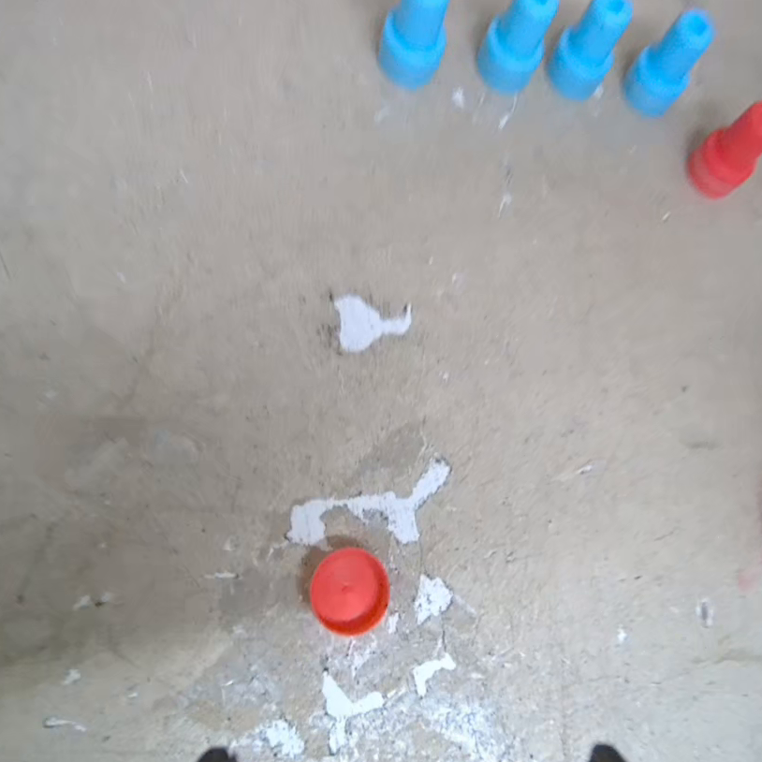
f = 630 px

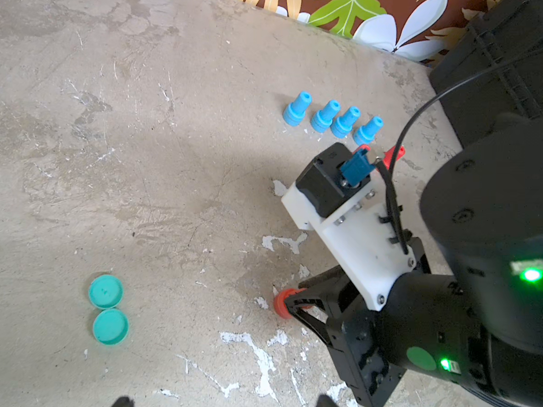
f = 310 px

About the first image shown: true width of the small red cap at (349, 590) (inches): 1.1
